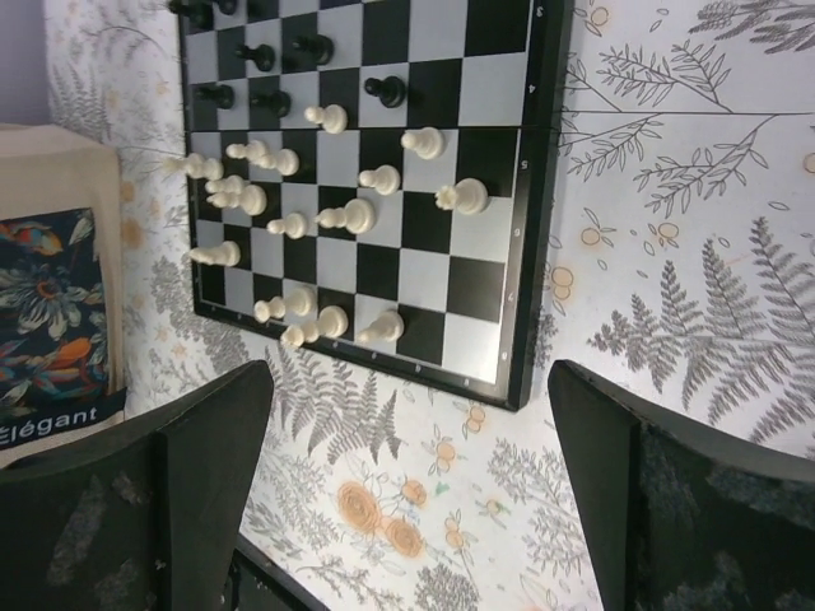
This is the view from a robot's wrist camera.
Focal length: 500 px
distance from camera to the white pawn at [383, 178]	26.7 cm
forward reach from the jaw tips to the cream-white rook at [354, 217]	14.1 cm
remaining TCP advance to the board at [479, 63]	16.1 cm
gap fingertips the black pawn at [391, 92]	17.1 cm
